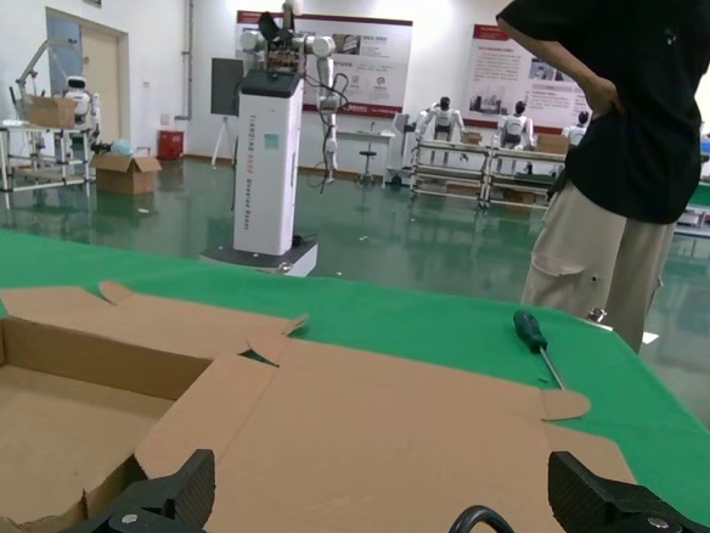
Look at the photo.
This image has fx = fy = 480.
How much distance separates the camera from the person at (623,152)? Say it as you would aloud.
one hundred eleven centimetres
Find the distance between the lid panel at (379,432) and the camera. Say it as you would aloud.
thirty-six centimetres
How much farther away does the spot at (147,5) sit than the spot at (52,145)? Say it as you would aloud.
one hundred fifteen centimetres
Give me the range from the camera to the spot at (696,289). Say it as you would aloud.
three hundred seventy-seven centimetres
